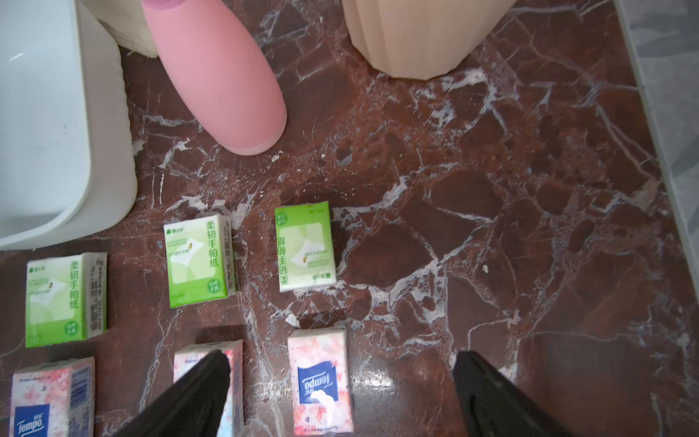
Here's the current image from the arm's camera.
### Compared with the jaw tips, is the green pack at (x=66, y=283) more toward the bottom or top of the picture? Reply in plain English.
The green pack at (x=66, y=283) is nearer the top of the picture than the jaw tips.

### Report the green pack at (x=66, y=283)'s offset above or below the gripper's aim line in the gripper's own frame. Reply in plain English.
The up/down move of the end effector in its own frame that lines it up with the green pack at (x=66, y=283) is 2.4 in down.

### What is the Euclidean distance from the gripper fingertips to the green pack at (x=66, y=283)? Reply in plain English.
Measured from the fingertips, the green pack at (x=66, y=283) is 11.2 in away.

